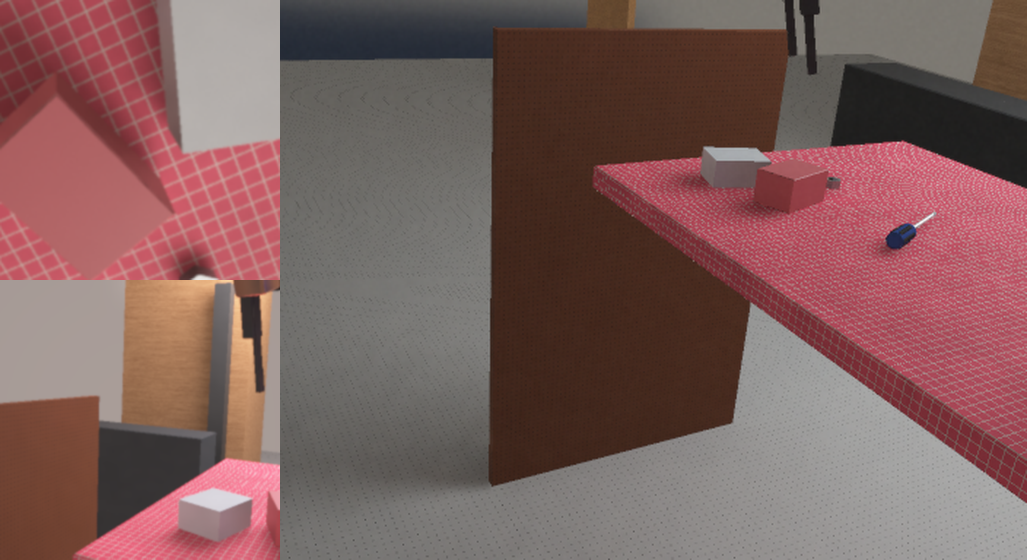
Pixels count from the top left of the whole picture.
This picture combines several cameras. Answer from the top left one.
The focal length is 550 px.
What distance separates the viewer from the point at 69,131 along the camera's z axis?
0.223 meters

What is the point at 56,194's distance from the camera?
9.11 inches

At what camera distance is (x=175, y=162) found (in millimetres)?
279

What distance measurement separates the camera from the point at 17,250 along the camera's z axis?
28.4 cm

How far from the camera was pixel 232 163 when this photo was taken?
0.932 ft

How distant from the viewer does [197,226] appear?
0.293 m

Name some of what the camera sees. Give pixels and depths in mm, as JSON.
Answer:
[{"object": "block", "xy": [72, 179], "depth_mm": 230}]

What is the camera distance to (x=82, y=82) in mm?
259
